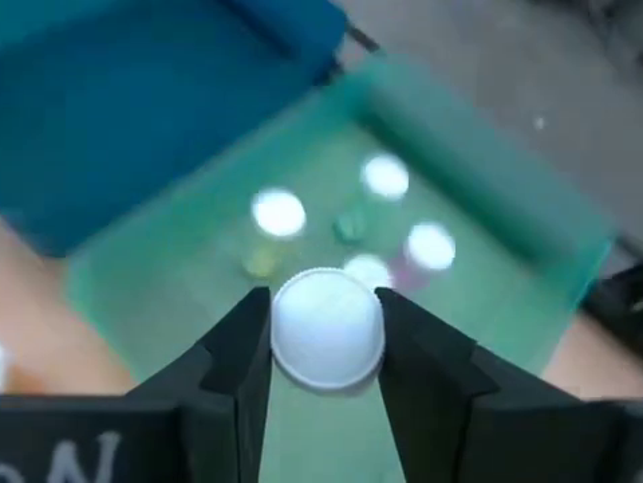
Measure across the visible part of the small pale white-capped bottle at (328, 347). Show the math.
Physical size ≈ 2.8 cm
Edge pixels: (328, 269), (328, 392)
Apparent size = 392 - 269 = 123 px
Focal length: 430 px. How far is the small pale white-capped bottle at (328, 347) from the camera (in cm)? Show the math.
Depth = focal length * physical size / apparent size = 430 * 2.8 / 123 = 9.8 cm
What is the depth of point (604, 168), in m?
1.638
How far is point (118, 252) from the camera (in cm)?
24.1
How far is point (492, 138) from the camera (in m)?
0.282
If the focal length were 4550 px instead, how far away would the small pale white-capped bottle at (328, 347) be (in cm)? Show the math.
Depth = focal length * physical size / apparent size = 4550 * 2.8 / 123 = 103.6 cm
